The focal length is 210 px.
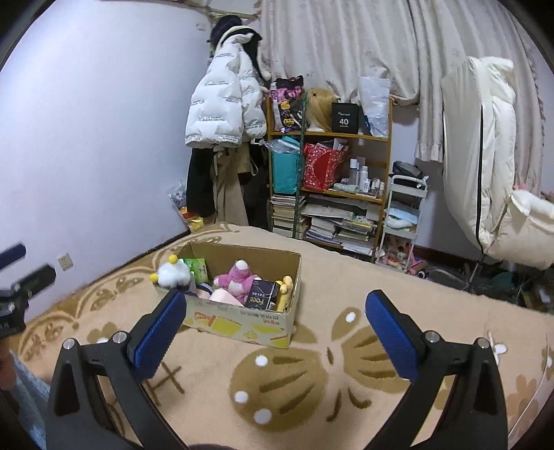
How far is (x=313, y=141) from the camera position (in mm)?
1106

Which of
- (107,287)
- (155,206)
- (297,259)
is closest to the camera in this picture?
(297,259)

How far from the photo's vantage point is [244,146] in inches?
49.11

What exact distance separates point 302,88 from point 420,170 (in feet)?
2.717

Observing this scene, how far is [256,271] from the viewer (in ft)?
1.441

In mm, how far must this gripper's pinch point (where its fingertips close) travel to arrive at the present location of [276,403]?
251

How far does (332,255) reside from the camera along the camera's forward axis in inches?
23.66

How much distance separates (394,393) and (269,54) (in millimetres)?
1695

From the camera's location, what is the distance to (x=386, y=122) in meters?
0.853

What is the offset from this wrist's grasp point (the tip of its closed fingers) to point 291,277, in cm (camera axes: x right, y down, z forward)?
(2.9, 6.0, 29.7)

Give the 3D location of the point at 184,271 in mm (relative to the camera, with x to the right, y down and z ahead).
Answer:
(-157, 71, 336)

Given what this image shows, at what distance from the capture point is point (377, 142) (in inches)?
44.28

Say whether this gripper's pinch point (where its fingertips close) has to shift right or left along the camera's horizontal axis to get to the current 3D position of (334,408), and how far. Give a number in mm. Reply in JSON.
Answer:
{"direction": "right", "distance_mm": 85}

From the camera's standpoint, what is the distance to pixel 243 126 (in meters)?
1.041

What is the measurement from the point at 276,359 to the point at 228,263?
8.75 inches

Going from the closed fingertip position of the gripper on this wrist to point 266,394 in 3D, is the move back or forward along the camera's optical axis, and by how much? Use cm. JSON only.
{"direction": "forward", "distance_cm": 12.8}

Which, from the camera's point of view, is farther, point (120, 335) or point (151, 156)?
point (151, 156)

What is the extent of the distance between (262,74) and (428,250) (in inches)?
63.38

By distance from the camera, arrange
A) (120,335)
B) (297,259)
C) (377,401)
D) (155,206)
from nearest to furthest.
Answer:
(120,335) < (377,401) < (297,259) < (155,206)

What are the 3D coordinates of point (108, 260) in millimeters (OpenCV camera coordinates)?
(-1064, 190, 1035)

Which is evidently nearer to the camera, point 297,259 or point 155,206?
point 297,259

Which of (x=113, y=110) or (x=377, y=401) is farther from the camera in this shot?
(x=113, y=110)

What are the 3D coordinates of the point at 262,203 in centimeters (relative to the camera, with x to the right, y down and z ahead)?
(-9.2, -17.4, 140.4)

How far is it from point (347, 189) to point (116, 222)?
1.386 meters

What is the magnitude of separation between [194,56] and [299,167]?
1.185m

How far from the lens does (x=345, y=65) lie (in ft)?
2.938

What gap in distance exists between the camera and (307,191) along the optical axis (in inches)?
49.34
